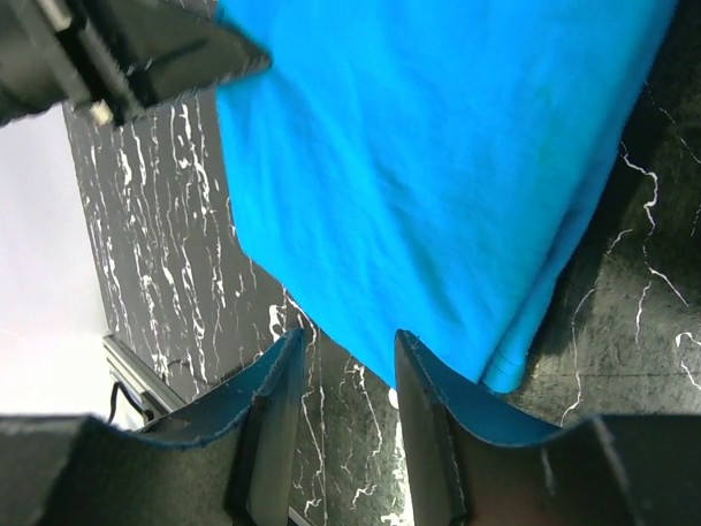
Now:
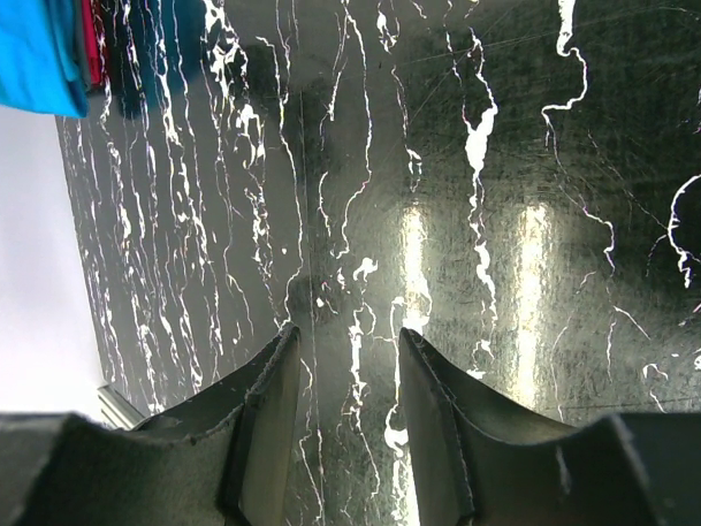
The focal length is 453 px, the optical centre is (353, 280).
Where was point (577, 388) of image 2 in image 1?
[599, 355]
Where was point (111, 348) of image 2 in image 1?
[114, 297]
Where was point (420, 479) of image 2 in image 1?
on the gripper
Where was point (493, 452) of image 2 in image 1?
on the gripper
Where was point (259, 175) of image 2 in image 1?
hidden
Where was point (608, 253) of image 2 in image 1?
[648, 209]
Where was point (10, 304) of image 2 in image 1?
[13, 250]
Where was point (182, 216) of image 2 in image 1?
[183, 163]
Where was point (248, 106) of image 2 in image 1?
hidden
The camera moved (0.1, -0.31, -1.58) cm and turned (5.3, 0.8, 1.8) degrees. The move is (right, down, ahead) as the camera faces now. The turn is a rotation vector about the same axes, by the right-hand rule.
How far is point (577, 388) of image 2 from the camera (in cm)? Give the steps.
Same point in image 1: (599, 355)
Lens distortion: small
Without the rotation = (599, 355) rotated by (-5.3, -0.8, -1.8) degrees = (598, 390)
Disparity in x = 598 - 577 = 21 px
Pixels from centre = 598 - 353 = 245 px
Depth = (focal length * move right - pixels from centre * move ahead) / disparity = (453 * 0.1 - 245 * (-1.58)) / 21 = (45.3 - (-387.1)) / 21 = 432.4 / 21 = 20.6 cm
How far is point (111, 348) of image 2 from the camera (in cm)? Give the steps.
Same point in image 1: (114, 297)
Lens distortion: small
Without the rotation = (114, 297) rotated by (-5.3, -0.8, -1.8) degrees = (105, 347)
Disparity in x = 105 - 111 = -6 px, too small to triangulate
Estimated depth ~ 71.4 cm
